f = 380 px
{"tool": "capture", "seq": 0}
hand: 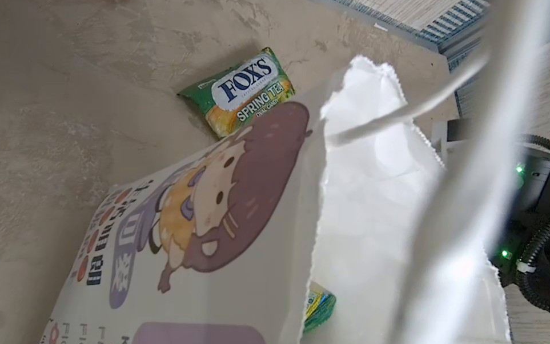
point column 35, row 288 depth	29.8 cm
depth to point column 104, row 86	38.0 cm
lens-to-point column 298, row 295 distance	9.2 cm
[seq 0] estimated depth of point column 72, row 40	37.5 cm
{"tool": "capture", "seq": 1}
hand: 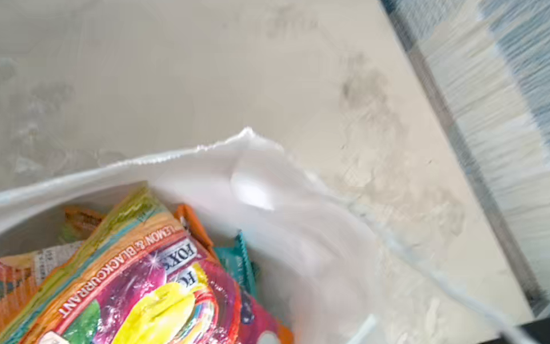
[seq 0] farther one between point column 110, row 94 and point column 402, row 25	point column 402, row 25
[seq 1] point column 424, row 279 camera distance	50.8 cm
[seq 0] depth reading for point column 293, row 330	9.0 cm
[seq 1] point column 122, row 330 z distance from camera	18.3 cm
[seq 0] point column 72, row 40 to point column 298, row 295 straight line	37.3 cm
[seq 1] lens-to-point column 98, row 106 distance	41.1 cm
